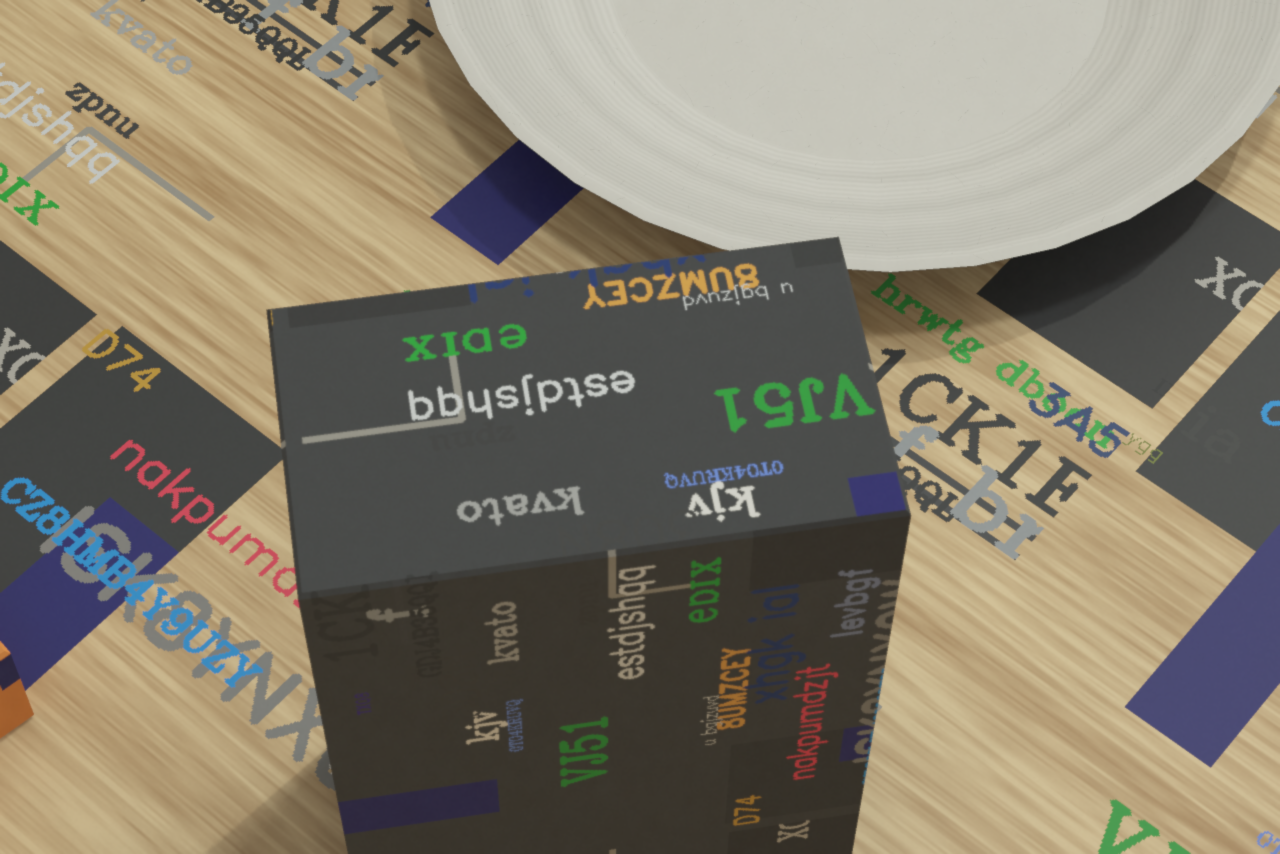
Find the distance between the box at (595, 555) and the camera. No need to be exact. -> 44 centimeters.
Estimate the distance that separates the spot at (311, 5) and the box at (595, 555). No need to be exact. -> 32 centimeters.
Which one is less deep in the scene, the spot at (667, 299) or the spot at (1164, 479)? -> The spot at (667, 299).
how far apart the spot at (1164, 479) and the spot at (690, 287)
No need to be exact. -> 21 centimeters.
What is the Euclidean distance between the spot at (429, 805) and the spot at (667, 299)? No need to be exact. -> 11 centimeters.
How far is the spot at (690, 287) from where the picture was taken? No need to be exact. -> 47 centimeters.
